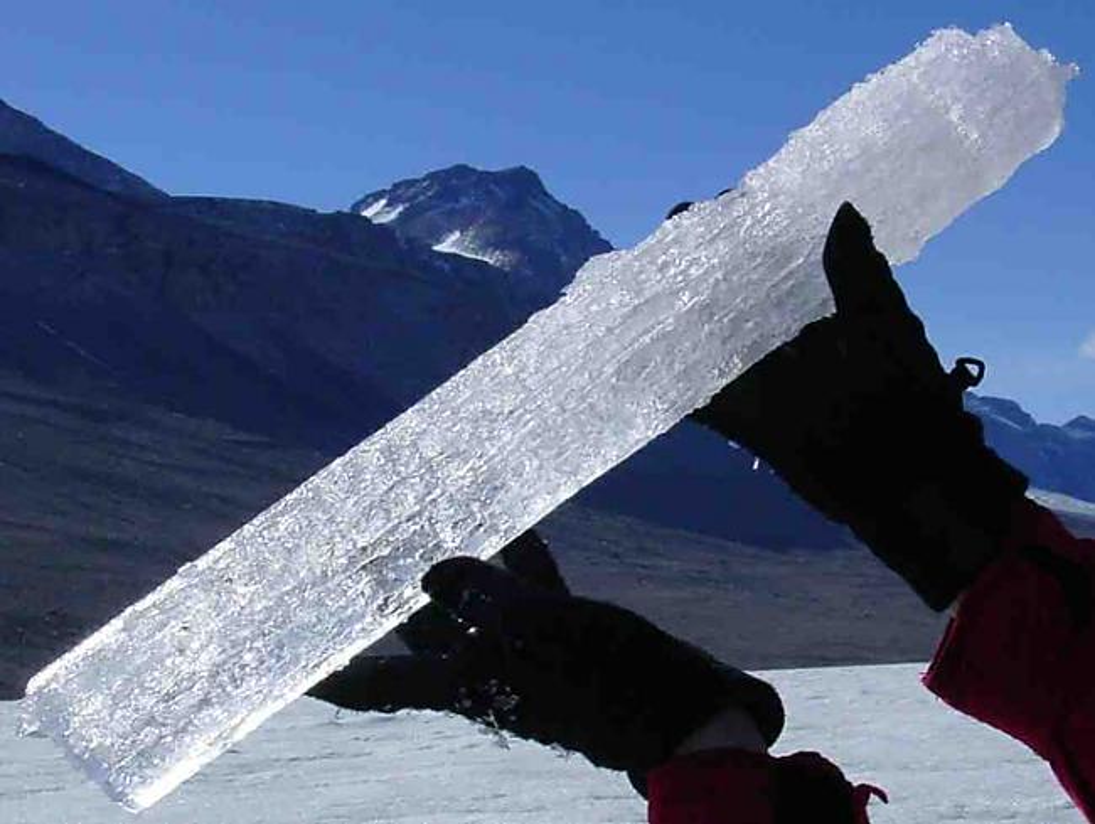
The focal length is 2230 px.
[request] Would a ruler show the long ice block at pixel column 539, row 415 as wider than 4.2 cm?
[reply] yes
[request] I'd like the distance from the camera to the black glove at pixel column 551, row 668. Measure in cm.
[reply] The camera is 122.0 cm from the black glove at pixel column 551, row 668.
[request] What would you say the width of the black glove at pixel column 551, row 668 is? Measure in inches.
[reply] Best guess: 4.2 in.
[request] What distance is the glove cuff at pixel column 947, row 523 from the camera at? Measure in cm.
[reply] Roughly 118.7 cm.
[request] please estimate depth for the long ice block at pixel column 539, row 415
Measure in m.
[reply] It's 1.310 m away.
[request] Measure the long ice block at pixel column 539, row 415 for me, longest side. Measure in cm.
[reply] Approximately 70.8 cm.
